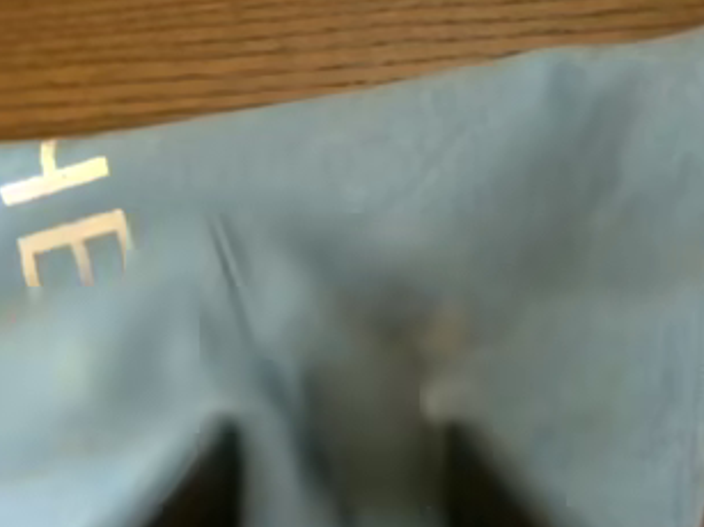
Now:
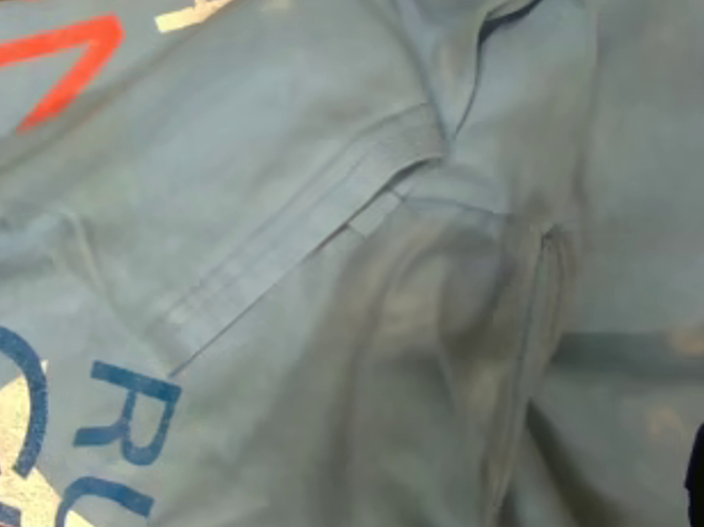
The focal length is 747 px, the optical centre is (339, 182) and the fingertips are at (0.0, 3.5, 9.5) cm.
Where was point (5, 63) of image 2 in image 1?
out of view
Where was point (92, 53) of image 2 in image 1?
out of view
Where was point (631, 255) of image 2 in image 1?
[574, 470]
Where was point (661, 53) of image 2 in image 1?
[584, 238]
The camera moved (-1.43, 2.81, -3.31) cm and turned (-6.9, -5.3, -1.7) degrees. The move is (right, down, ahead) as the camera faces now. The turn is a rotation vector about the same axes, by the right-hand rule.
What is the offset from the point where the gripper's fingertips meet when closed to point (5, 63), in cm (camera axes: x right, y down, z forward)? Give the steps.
Same point in image 1: out of view, so can't triangulate
Depth by eye ≈ 25.9 cm
Right of the camera = (x - centre x) * depth / focal length = (5 - 339) * 25.9 / 747 = -11.6 cm
Down from the camera = (y - centre y) * depth / focal length = (63 - 182) * 25.9 / 747 = -4.1 cm
From the fingertips = (right, down, depth) - fingertips = (-11.6, -4.1, 25.9) - (0.0, 3.5, 9.5) = (-11.6, -7.6, 16.4) cm
Between the fingers? no
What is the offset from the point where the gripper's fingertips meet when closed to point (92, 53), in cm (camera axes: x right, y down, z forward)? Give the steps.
Same point in image 1: out of view, so can't triangulate
Depth by eye ≈ 25.2 cm
Right of the camera = (x - centre x) * depth / focal length = (92 - 339) * 25.2 / 747 = -8.3 cm
Down from the camera = (y - centre y) * depth / focal length = (53 - 182) * 25.2 / 747 = -4.4 cm
From the fingertips = (right, down, depth) - fingertips = (-8.3, -4.4, 25.2) - (0.0, 3.5, 9.5) = (-8.3, -7.9, 15.7) cm
Between the fingers? no
